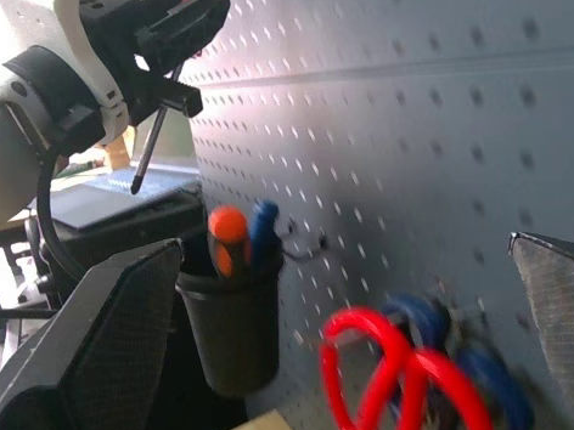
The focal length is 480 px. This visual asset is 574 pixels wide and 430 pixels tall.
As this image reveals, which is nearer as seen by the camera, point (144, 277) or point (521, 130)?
point (144, 277)

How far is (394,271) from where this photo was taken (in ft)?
0.90

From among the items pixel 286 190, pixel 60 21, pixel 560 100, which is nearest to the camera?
pixel 560 100

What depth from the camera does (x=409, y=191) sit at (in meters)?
0.24

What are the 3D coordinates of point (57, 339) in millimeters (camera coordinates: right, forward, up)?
(-32, 68, -18)

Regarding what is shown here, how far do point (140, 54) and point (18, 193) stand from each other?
97 millimetres

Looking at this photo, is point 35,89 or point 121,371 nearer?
point 121,371

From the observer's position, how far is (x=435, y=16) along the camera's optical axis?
0.20m

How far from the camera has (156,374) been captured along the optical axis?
90 millimetres

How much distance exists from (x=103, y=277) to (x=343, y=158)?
0.23 m

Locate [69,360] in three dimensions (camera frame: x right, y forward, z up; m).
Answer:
(-0.029, 0.064, -0.019)

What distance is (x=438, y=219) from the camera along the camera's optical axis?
22.9cm

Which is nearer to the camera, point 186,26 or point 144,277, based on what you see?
point 144,277

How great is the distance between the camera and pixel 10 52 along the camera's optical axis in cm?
23.1

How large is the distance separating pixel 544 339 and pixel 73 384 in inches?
3.30

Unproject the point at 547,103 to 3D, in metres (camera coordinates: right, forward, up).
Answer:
(0.091, 0.162, 0.039)

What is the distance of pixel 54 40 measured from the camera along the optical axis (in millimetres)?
212

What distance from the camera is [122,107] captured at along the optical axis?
0.836 ft

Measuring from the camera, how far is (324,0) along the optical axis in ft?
0.87

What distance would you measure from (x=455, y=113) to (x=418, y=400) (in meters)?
0.13

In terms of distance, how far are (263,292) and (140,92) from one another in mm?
150

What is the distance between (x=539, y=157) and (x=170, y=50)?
0.20 metres

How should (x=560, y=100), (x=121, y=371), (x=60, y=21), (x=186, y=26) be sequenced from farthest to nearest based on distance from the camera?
(x=186, y=26), (x=60, y=21), (x=560, y=100), (x=121, y=371)
